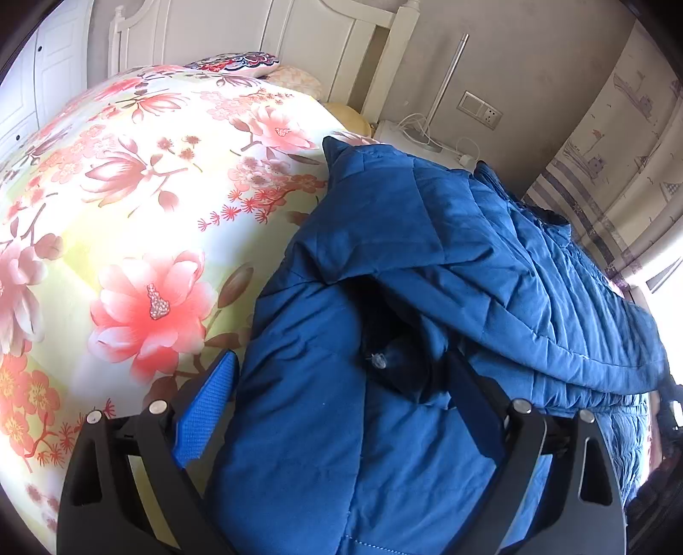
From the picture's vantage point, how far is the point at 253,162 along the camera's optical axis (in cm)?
20.3

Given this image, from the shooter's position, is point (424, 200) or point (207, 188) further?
point (207, 188)

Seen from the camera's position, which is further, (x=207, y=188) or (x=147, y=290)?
(x=207, y=188)

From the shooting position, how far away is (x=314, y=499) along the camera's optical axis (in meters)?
0.075

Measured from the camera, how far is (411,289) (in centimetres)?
10.9

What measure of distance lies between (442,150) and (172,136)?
34.76 inches

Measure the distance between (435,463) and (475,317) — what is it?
0.229ft

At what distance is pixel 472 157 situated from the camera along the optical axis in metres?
0.856

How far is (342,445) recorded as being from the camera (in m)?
0.092

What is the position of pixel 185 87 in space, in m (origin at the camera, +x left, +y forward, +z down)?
(0.166, 0.189, -0.208)

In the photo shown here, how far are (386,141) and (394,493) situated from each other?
0.831 metres

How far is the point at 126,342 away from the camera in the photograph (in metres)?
0.101

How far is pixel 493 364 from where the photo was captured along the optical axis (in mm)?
106

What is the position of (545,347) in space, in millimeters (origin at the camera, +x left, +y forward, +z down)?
(-104, 101, 34)

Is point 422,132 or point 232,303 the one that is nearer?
point 232,303

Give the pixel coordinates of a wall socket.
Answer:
[480,110]

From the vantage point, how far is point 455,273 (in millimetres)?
110

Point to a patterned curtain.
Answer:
(618, 162)

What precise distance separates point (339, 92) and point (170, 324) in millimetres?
982
